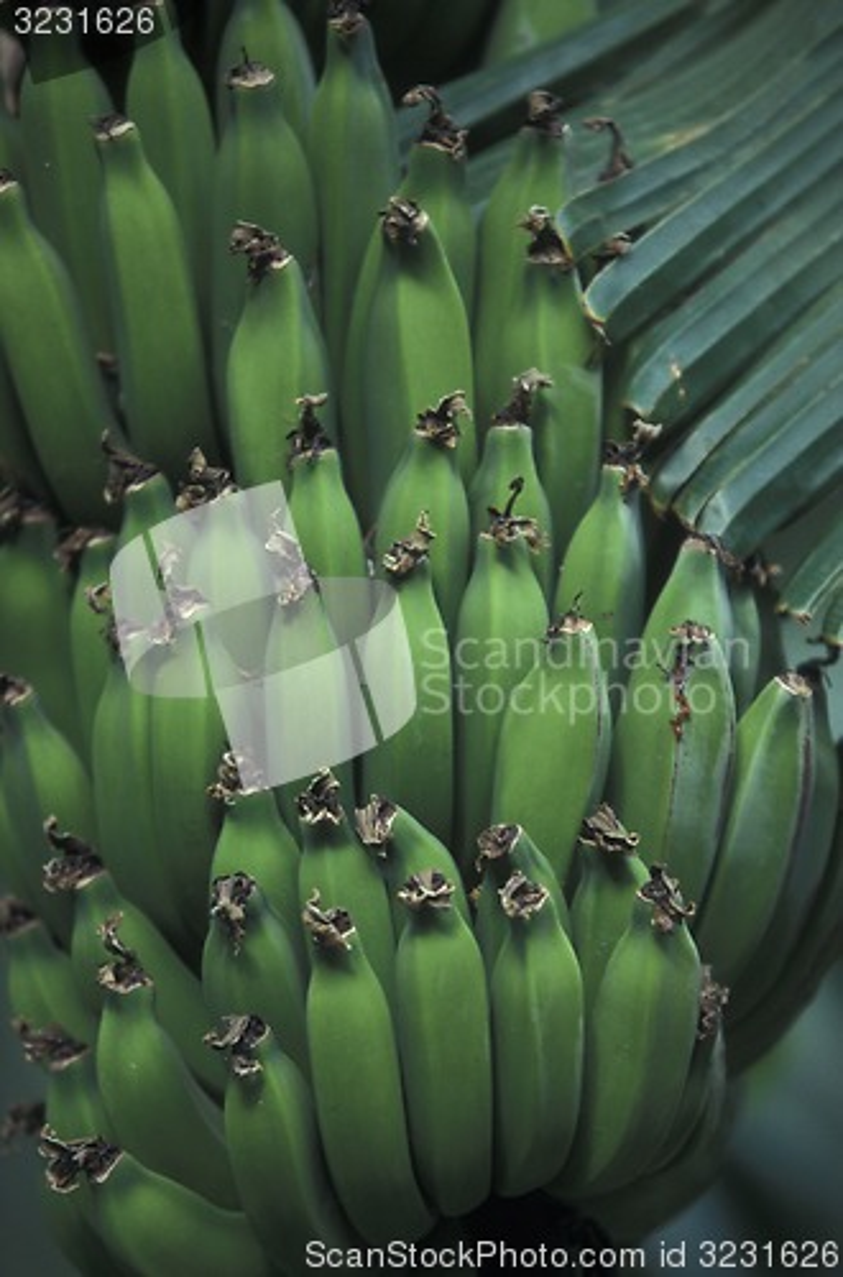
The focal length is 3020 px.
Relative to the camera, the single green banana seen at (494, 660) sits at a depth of 100.1 cm.
